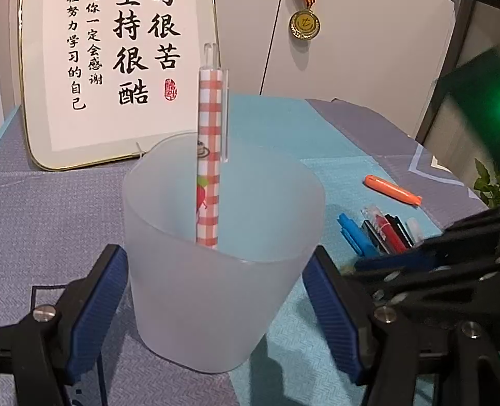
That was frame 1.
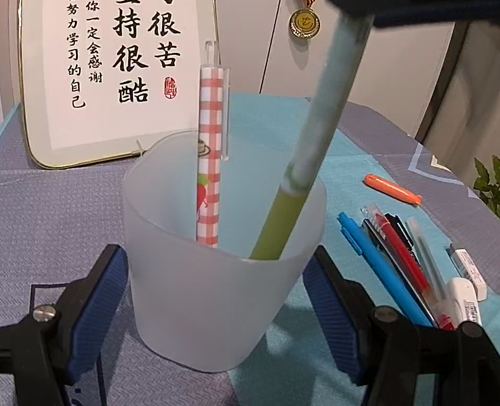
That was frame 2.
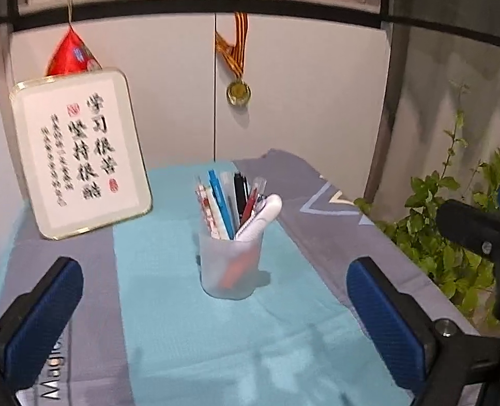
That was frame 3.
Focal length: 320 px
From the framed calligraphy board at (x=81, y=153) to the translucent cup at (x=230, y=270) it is 283 mm.
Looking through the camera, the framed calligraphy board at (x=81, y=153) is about 418 mm away.
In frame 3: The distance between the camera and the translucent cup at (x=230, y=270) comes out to 336 mm.
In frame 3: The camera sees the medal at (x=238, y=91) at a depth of 743 mm.
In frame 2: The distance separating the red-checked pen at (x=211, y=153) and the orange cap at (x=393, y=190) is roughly 255 mm.
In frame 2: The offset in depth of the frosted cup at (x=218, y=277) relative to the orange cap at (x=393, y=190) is -219 mm.
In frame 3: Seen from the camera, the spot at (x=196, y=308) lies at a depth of 347 mm.
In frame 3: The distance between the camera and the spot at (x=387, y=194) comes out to 1062 mm.
